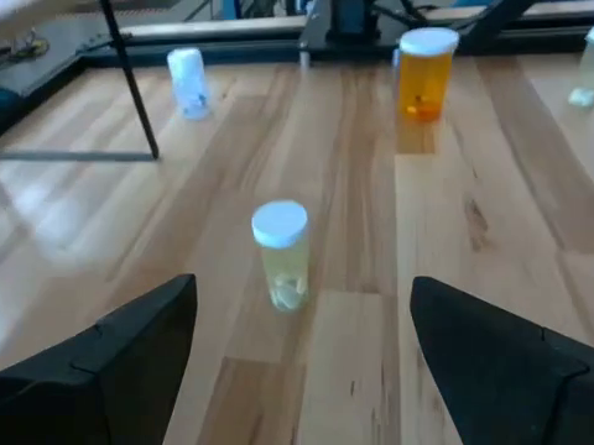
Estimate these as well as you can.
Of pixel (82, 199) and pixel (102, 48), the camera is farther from pixel (102, 48).
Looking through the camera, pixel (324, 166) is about 0.33 m away.
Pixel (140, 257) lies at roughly 0.26 m from the camera.
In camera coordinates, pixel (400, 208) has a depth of 0.28 m.
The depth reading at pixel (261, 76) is 0.48 m.
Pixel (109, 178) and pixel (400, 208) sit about 0.24 m from each other.
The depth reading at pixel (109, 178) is 0.34 m.
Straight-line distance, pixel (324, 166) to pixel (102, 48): 0.43 m.
